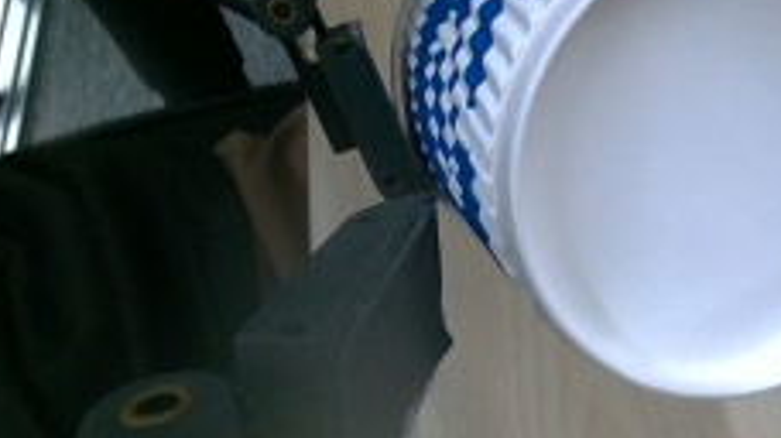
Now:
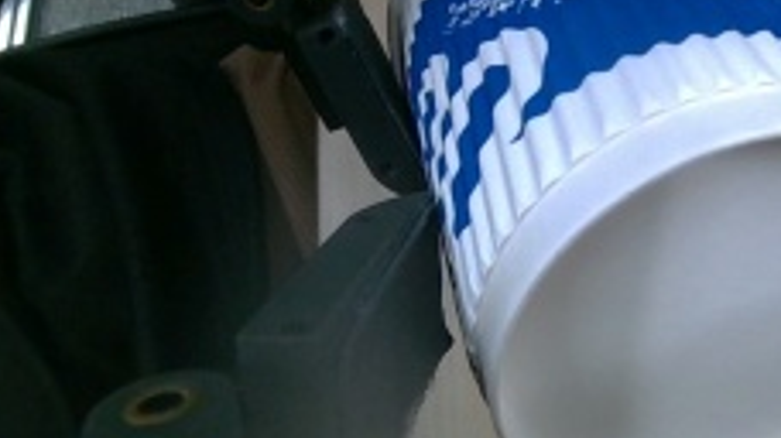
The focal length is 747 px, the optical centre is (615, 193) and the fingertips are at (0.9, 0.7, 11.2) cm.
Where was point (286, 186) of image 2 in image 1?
[278, 255]
